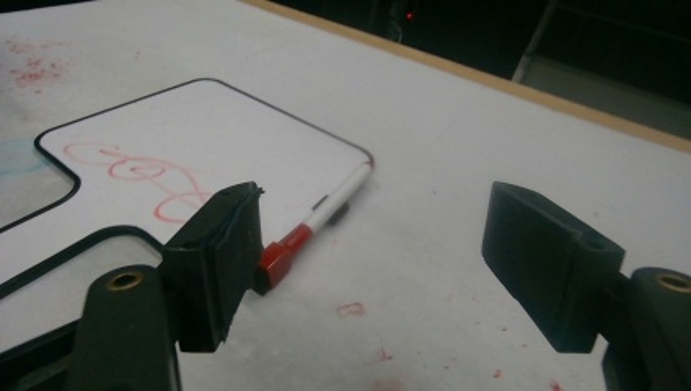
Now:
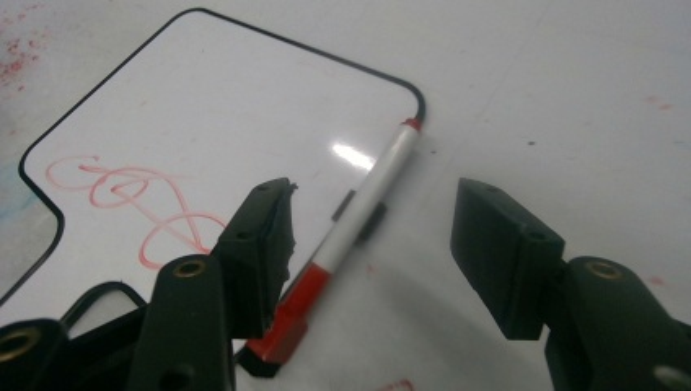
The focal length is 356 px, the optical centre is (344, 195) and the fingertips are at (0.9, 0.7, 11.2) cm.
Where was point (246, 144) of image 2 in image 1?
[249, 160]
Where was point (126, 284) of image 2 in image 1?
[141, 228]
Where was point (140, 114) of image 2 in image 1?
[161, 129]
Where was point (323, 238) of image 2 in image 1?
[307, 216]
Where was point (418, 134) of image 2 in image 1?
[371, 171]
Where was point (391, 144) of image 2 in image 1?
[355, 171]
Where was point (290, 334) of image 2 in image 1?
[283, 265]
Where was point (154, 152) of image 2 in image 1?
[172, 152]
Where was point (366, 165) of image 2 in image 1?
[335, 183]
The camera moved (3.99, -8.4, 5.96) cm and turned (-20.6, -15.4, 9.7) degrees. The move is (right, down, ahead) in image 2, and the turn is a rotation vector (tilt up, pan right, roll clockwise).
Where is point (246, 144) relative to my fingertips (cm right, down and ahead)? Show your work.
Same point in image 1: (249, 160)
Lens distortion: small
Corrected for the turn = (249, 160) rotated by (20.6, 15.4, -9.7) degrees = (327, 34)
Disparity in y = 34 − 144 = -110 px
Pixels from centre = 34 − 195 = -161 px
Depth = (focal length × move down − pixels from centre × move ahead) ÷ disparity = (356 × (-8.4) − (-161) × 5.96) ÷ (-110) = (-2990.4 − (-959.56)) ÷ (-110) = -2030.84 ÷ (-110) = 18.5 cm
Right of the camera = (x − centre x) × depth ÷ focal length = (246 − 344) × 18.5 ÷ 356 = -5.1 cm
Down from the camera = (y − centre y) × depth ÷ focal length = (144 − 195) × 18.5 ÷ 356 = -2.7 cm
From the fingertips = (right, down, depth) − fingertips = (-5.1, -2.7, 18.5) − (0.9, 0.7, 11.2) = (-6.0, -3.4, 7.3) cm
Between the fingers? no
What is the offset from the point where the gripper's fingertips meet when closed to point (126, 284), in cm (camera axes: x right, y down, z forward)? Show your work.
Same point in image 1: (141, 228)
Lens distortion: small
Corrected for the turn = (141, 228) rotated by (20.6, 15.4, -9.7) degrees = (249, 125)
Disparity in y = 125 − 284 = -159 px
Pixels from centre = 125 − 195 = -70 px
Depth = (focal length × move down − pixels from centre × move ahead) ÷ disparity = (356 × (-8.4) − (-70) × 5.96) ÷ (-159) = (-2990.4 − (-417.2)) ÷ (-159) = -2573.2 ÷ (-159) = 16.2 cm
Right of the camera ≈ -10.1 cm
Down from the camera ≈ 4.1 cm
From the fingertips = (right, down, depth) − fingertips = (-10.1, 4.1, 16.2) − (0.9, 0.7, 11.2) = (-11.0, 3.4, 5.0) cm
Between the fingers? no
